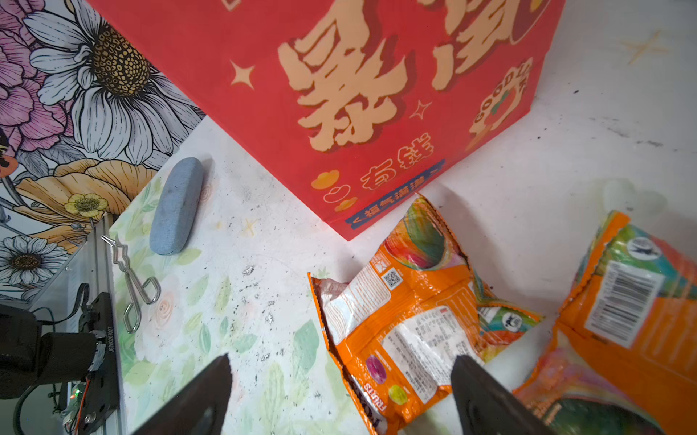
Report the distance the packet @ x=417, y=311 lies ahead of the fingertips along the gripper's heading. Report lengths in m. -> roughly 0.072 m
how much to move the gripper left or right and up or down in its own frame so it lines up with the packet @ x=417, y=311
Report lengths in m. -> 0.058 m right and 0.043 m down
